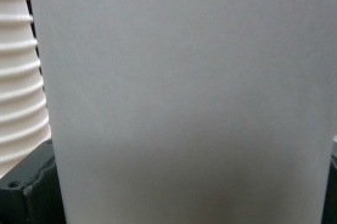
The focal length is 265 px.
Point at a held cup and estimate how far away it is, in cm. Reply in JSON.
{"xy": [192, 127], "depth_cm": 4.7}
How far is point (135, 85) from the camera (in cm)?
4.6
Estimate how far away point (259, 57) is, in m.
0.044
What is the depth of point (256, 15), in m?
0.041
